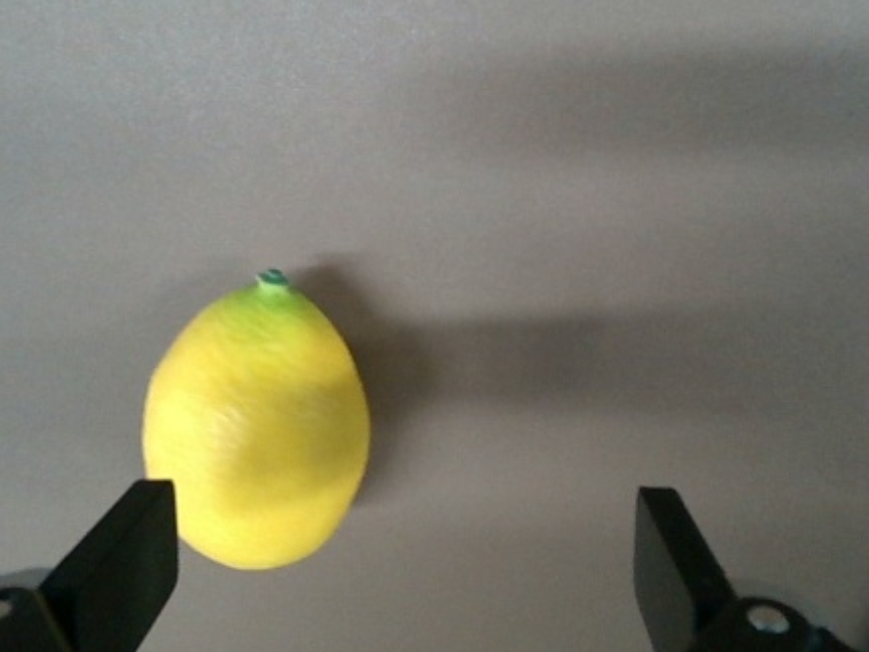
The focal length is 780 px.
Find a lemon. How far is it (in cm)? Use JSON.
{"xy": [256, 421], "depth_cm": 19.9}
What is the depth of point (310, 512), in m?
0.206
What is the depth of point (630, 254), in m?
0.247
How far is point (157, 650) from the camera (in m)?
0.292
